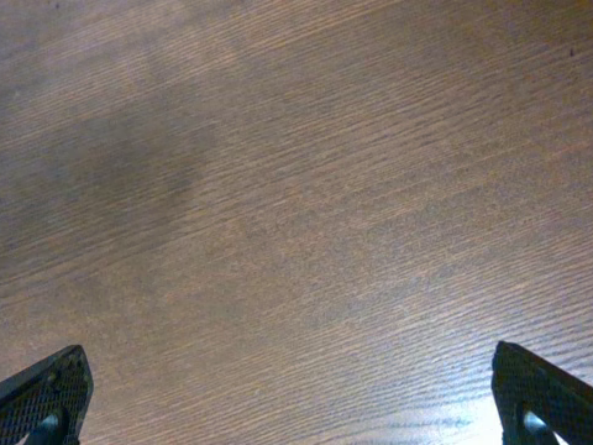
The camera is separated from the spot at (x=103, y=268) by 0.26 meters.
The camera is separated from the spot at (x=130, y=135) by 0.27 meters.
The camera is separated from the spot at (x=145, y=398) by 0.25 meters.
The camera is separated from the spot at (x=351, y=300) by 0.26 meters.
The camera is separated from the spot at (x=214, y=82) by 0.28 meters.
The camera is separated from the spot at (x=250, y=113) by 0.28 meters.
